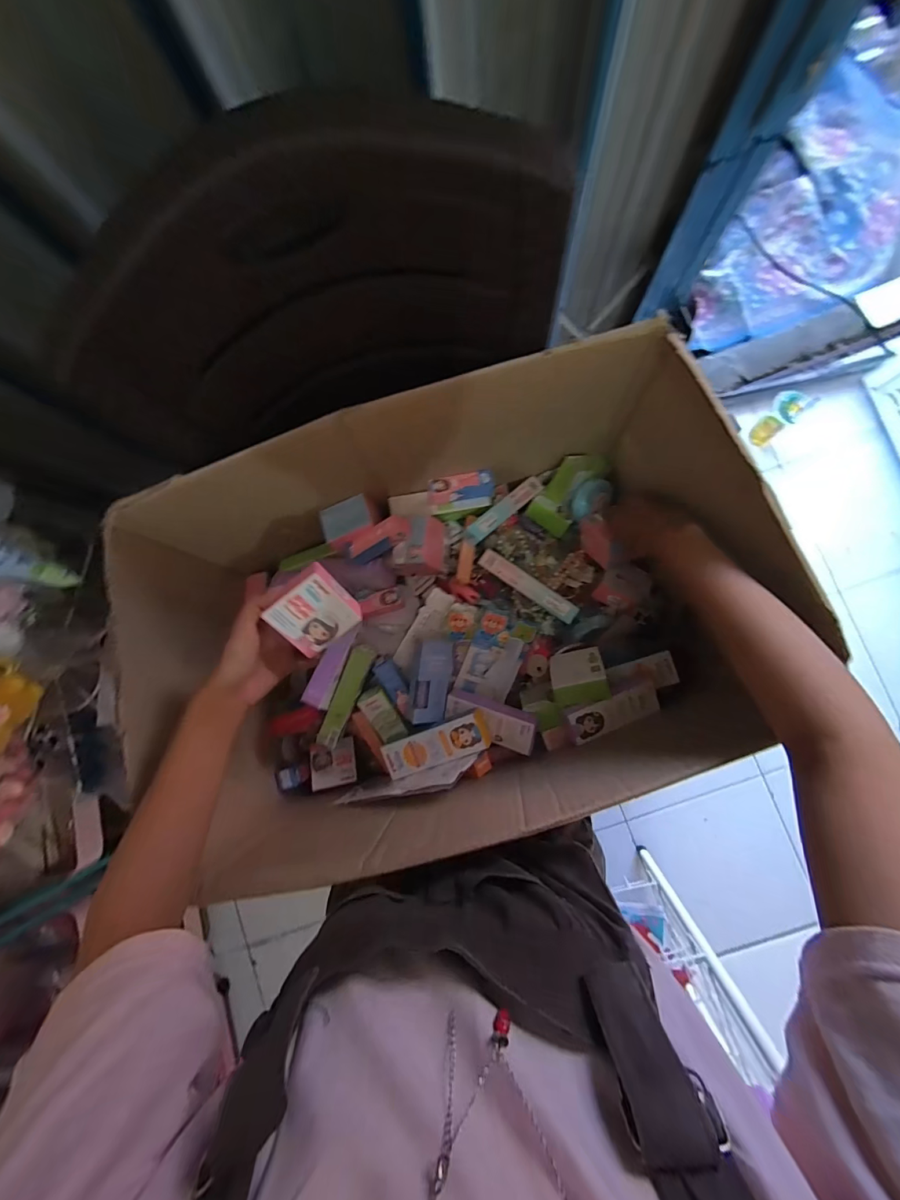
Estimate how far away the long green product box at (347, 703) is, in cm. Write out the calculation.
Edges: (366, 646), (325, 747)
True size ≈ 13.4 cm
Size in the image = √((366 − 325)² + (747 − 646)²) = 109 px
Focal length ≈ 420 px
Distance from the camera = focal length × true size / size in the image = 420 × 13.4 / 109 = 51.6 cm
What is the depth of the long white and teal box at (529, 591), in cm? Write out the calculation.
Edges: (481, 555), (575, 619)
True size ≈ 14.1 cm
Size in the image = √((575 − 481)² + (619 − 555)²) = 114 px
Distance from the camera = focal length × true size / size in the image = 420 × 14.1 / 114 = 51.9 cm
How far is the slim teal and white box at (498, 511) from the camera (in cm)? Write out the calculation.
Edges: (465, 540), (540, 479)
True size ≈ 12.5 cm
Size in the image = √((540 − 465)² + (540 − 479)²) = 97 px
Distance from the camera = focal length × true size / size in the image = 420 × 12.5 / 97 = 54.1 cm
